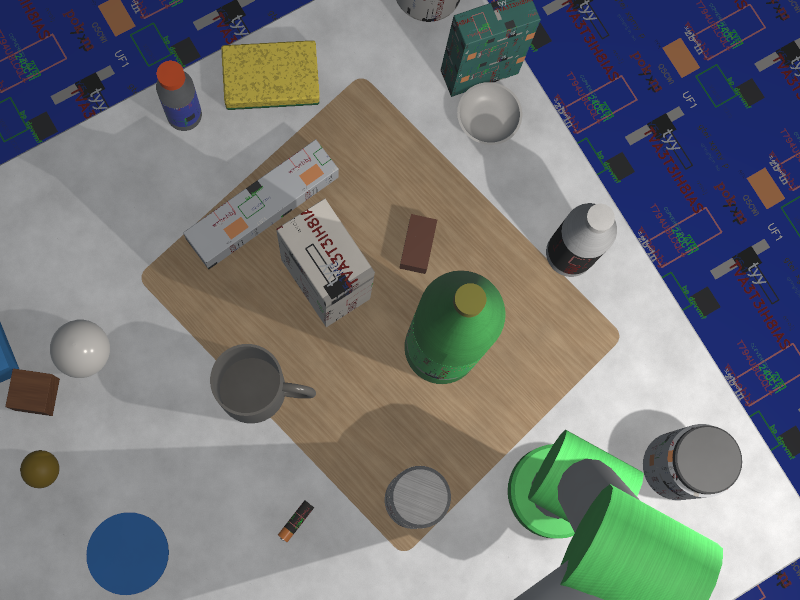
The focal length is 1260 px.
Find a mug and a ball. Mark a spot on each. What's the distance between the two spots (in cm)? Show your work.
Mug: pixel (252, 384), depth ≈ 146.4 cm
Ball: pixel (39, 469), depth ≈ 139.5 cm
Gap across the image ≈ 24.6 cm
Depth gap = 146.4 − 139.5 = 6.9 cm
Straight-line distance = √(gap across the image² + depth gap²) = √(24.6² + 6.9²) = 25.5 cm
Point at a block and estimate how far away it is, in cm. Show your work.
Position in the image: (32, 392)
Edge pixels: (9, 388), (56, 396)
Size in the image = √((56 − 9)² + (396 − 388)²) = 48 px
Real size ≈ 5.3 cm
Distance from the camera = focal length × real size / size in the image = 1260 × 5.3 / 48 = 139.1 cm
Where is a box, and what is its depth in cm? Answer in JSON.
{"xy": [488, 43], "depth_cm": 140.5}
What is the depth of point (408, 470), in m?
1.34
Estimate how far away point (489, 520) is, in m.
1.46
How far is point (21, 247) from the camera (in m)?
1.48
